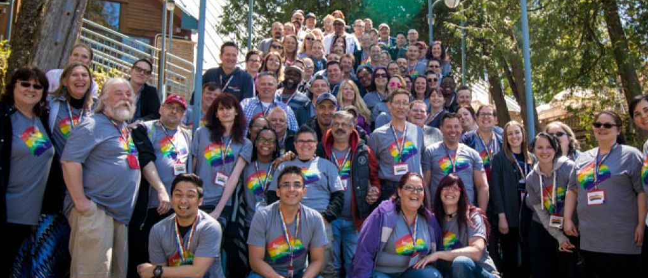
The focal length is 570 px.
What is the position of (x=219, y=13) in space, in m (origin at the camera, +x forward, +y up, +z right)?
(26.52, 5.84, -4.87)

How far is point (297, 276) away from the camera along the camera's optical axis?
4.61 m

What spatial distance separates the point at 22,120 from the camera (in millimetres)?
4525

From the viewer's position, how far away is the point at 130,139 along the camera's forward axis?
4754 mm

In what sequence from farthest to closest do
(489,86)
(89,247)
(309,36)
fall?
(489,86) → (309,36) → (89,247)

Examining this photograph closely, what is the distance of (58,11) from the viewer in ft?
21.0

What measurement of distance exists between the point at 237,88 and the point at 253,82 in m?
0.25

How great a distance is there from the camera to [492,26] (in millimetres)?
15500

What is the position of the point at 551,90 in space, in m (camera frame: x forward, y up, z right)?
(14.81, 1.28, 6.03)

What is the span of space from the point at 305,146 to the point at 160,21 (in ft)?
63.8

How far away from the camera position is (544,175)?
5.28 metres

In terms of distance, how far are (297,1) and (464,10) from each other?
8900 mm

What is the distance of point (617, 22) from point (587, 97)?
3555mm

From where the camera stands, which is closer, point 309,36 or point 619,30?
point 309,36

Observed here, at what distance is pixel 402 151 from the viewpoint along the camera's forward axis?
5676 mm

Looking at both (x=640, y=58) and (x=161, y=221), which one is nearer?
(x=161, y=221)

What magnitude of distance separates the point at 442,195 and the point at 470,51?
16854mm

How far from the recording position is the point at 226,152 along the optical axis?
5246 millimetres

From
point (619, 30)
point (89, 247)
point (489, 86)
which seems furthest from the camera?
point (489, 86)

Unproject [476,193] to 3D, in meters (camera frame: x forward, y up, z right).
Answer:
(5.80, -0.56, 1.57)

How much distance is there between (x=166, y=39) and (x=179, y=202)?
16.9 meters

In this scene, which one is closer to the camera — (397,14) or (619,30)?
(619,30)

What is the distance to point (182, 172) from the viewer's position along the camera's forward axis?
5054 millimetres
